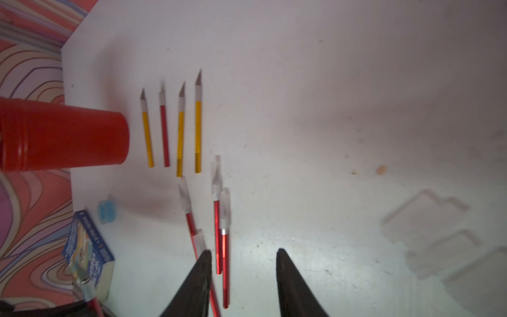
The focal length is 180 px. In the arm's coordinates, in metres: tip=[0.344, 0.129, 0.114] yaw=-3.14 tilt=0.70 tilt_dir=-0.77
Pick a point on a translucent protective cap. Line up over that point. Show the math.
Translucent protective cap: at (226, 194)
Where the gripper would land: (298, 210)
Gap right in the picture ≈ -0.096 m
Gap up in the picture ≈ 0.005 m
Picture right, in the arm's axes = (cos(yaw), sin(yaw)) = (cos(-3.14), sin(-3.14)) = (-1.000, -0.002)
Picture up, in the arm's axes = (-sin(yaw), cos(yaw)) = (0.002, -1.000)
Move = gap right × picture right + gap up × picture up = -0.096 × (-1.000, -0.002) + 0.005 × (0.002, -1.000) = (0.096, -0.005) m
Goal = tip + move = (0.344, 0.129) + (0.096, -0.005) = (0.440, 0.124) m
Distance to move = √(0.096² + (-0.005)²) = 0.096 m
Already lined up (within 0.02 m)? 0.096 ≥ 0.02, so no
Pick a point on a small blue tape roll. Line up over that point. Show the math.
Small blue tape roll: at (106, 207)
Where the gripper would land: (298, 210)
Gap right in the picture ≈ -0.425 m
Gap up in the picture ≈ -0.056 m
Picture right, in the arm's axes = (cos(yaw), sin(yaw)) = (cos(-3.14), sin(-3.14)) = (-1.000, -0.002)
Picture up, in the arm's axes = (-sin(yaw), cos(yaw)) = (0.002, -1.000)
Move = gap right × picture right + gap up × picture up = -0.425 × (-1.000, -0.002) + (-0.056) × (0.002, -1.000) = (0.425, 0.057) m
Goal = tip + move = (0.344, 0.129) + (0.425, 0.057) = (0.769, 0.186) m
Distance to move = √(0.425² + 0.057²) = 0.429 m
Already lined up (within 0.02 m)? 0.429 ≥ 0.02, so no
